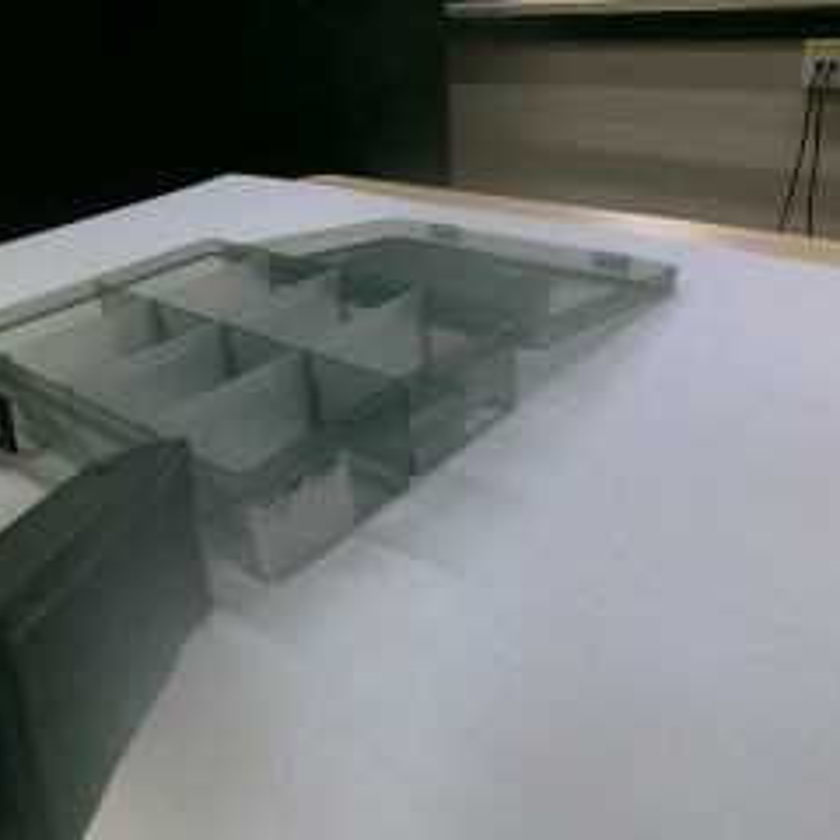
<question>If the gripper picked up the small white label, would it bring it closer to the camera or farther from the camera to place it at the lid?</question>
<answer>farther</answer>
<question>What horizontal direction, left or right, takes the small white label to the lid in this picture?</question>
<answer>right</answer>
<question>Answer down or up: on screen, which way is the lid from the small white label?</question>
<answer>up</answer>
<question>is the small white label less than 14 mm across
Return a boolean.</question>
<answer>False</answer>
